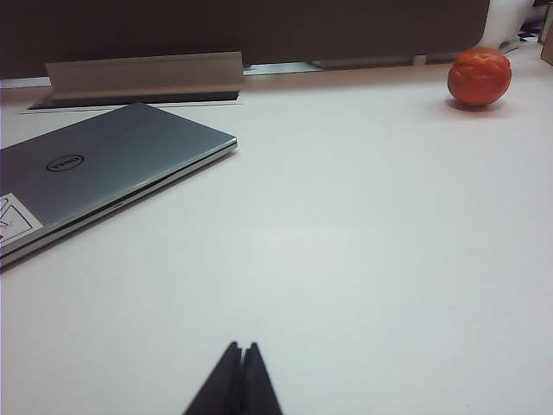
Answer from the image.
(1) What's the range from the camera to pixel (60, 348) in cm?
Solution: 25.9 centimeters
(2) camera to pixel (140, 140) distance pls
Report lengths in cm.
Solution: 48.5 centimeters
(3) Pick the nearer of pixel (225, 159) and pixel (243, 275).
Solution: Pixel (243, 275)
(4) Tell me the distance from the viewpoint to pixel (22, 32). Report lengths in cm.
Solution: 71.8 centimeters
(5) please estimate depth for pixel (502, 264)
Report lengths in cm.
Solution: 29.3 centimeters
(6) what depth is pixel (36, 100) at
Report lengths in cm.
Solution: 72.2 centimeters
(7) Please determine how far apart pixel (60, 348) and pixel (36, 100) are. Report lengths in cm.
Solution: 62.3 centimeters
